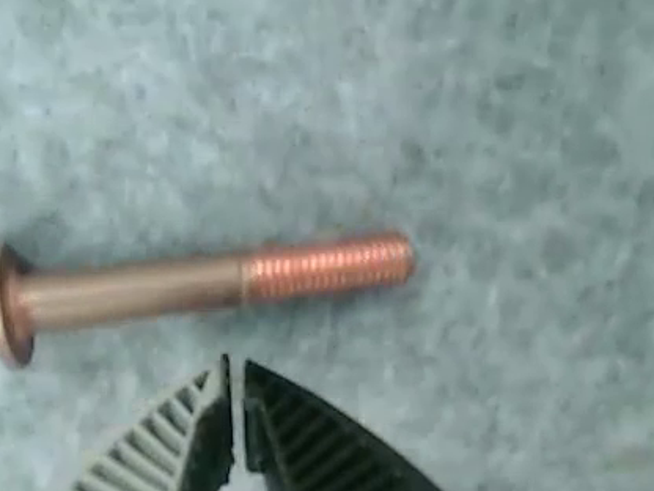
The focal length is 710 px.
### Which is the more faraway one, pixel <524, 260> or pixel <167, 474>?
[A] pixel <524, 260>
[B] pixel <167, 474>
A

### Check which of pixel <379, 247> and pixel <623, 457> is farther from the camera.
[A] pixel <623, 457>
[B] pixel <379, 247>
A

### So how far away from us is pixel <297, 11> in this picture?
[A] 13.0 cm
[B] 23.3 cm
A

